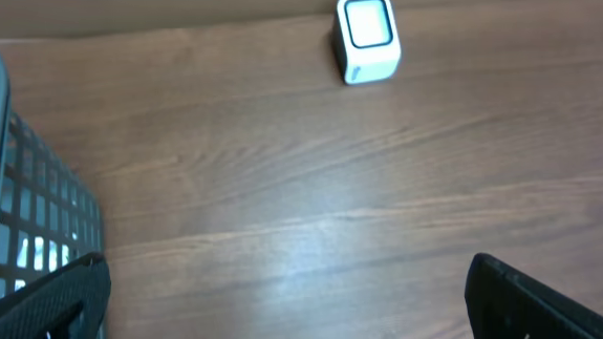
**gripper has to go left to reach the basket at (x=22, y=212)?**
yes

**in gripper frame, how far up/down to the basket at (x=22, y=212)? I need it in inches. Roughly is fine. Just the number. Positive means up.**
-3

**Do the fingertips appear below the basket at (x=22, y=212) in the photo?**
yes

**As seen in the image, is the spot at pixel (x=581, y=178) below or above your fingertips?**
above

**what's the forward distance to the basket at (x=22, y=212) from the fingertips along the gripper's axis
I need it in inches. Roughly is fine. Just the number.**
6

